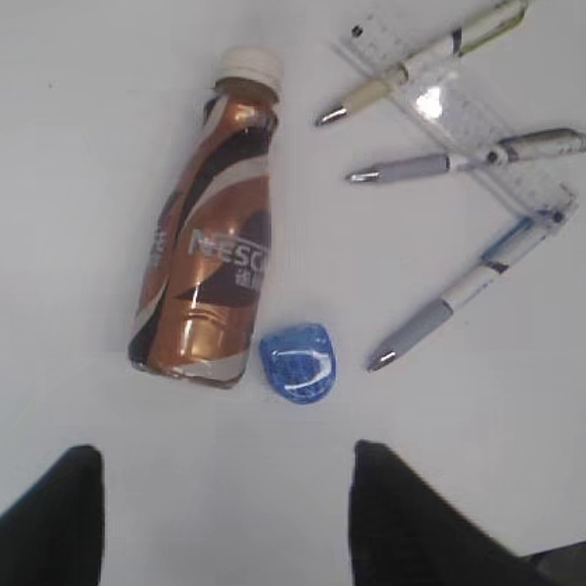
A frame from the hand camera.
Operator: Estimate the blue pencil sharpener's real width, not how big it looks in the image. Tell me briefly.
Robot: The real-world width of the blue pencil sharpener is close to 0.037 meters.
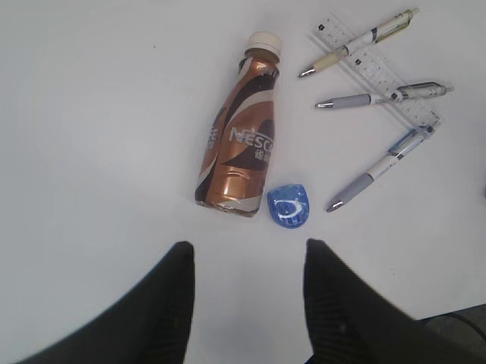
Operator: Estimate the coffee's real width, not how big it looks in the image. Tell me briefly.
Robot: The real-world width of the coffee is close to 0.052 meters.
